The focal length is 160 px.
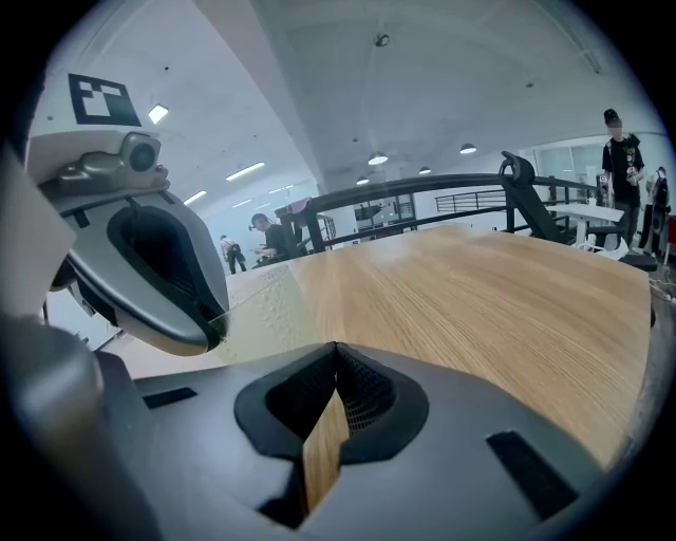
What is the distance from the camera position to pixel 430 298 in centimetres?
21.2

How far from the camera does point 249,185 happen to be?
15.198 ft

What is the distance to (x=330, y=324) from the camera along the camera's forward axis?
0.705 feet

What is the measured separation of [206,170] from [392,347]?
5758 millimetres

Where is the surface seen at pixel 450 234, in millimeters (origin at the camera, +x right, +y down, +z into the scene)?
(420, -125, 526)

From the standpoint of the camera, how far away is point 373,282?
0.310m

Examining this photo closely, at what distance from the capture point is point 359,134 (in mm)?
3626

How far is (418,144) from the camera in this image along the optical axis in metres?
4.233

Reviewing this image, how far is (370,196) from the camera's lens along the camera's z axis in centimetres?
77.1

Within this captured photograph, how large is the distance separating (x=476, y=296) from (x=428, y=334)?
0.340 ft

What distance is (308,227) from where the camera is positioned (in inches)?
32.70

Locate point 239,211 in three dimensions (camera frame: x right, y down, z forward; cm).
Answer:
(-361.8, -199.6, 505.9)

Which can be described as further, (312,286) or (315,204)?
(315,204)

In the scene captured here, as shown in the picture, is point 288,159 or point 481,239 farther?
point 288,159

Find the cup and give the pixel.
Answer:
[264,315]

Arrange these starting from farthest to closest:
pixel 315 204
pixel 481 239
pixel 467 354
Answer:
pixel 315 204 → pixel 481 239 → pixel 467 354

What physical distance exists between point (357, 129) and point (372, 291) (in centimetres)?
483.8

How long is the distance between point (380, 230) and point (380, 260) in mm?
469
